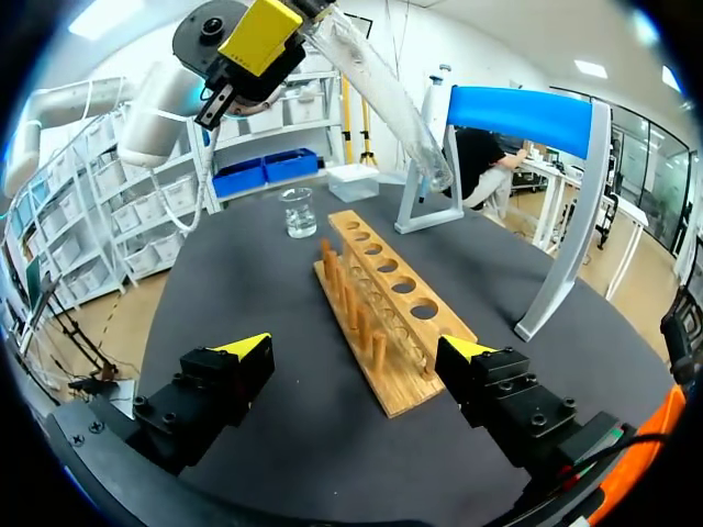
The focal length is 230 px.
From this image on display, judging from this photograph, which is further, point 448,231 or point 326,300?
point 448,231

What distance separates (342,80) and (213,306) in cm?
176.7

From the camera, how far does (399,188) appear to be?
632 millimetres

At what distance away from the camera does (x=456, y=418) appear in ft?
0.508

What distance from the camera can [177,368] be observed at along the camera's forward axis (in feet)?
0.663

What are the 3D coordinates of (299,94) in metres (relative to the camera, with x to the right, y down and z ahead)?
(-0.417, -1.187, 1.372)

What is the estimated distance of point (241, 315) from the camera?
0.924 ft

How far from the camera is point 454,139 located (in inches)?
14.16

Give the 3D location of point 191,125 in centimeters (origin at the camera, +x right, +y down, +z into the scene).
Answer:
(-121.1, -96.2, 118.4)

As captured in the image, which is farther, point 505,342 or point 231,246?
point 231,246

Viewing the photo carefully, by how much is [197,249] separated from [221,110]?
436 millimetres

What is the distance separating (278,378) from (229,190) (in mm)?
1739

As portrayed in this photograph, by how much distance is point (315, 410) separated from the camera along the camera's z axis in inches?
6.97

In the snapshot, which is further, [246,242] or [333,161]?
[333,161]

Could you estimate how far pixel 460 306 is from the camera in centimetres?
26.6

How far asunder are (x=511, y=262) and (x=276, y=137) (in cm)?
228.2

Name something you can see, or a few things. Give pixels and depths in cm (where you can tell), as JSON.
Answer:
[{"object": "tube", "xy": [387, 104]}, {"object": "rack", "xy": [385, 318], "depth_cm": 24.7}, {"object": "glass beaker", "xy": [297, 210]}]

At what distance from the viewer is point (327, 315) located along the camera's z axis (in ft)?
0.910
